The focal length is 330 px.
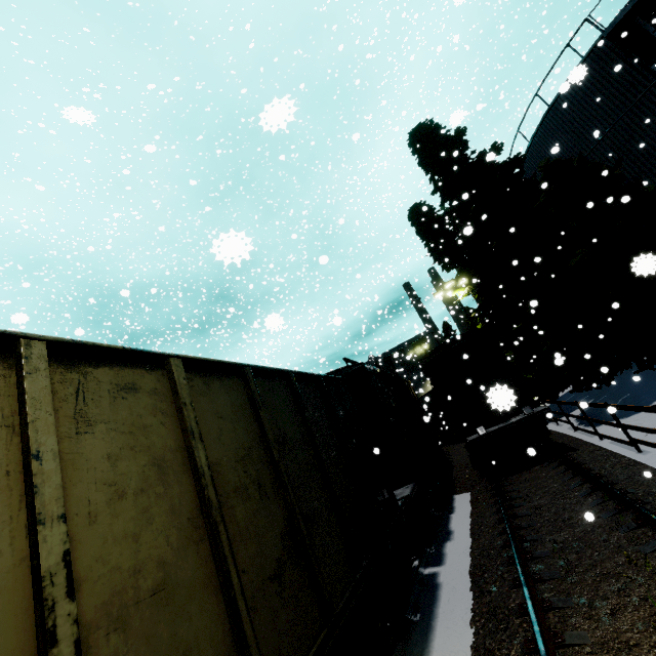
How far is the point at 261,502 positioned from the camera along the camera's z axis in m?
3.33

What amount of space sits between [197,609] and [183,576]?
23cm

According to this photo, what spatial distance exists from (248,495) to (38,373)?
2.06 m

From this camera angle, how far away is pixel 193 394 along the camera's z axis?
3260mm

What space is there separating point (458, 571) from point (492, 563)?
0.74 m

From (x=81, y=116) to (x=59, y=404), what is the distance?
5.98 feet

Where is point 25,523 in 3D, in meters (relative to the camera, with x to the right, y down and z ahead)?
(-1.59, 1.03, 1.73)

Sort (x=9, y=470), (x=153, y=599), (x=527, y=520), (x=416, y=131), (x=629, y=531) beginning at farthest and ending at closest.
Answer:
(x=416, y=131) → (x=527, y=520) → (x=629, y=531) → (x=153, y=599) → (x=9, y=470)

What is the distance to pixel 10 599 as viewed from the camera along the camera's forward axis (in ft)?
5.09

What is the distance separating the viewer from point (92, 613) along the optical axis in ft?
5.84

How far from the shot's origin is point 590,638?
12.1ft

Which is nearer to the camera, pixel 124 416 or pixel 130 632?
pixel 130 632

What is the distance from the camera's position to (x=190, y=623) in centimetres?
218

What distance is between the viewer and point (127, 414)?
2541 millimetres

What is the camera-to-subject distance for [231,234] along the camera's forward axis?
3.35ft

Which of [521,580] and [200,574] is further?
[521,580]

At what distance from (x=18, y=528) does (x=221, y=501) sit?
1462 mm

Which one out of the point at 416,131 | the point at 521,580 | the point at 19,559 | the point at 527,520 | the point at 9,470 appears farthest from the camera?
the point at 416,131

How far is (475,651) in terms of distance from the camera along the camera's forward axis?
435 cm

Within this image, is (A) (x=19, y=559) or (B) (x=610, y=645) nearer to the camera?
(A) (x=19, y=559)

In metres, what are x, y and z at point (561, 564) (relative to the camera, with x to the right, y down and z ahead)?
(3.69, 3.74, 5.20)

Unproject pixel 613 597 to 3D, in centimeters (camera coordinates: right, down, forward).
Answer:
(357, 337, 411)

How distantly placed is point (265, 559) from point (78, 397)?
2.14m
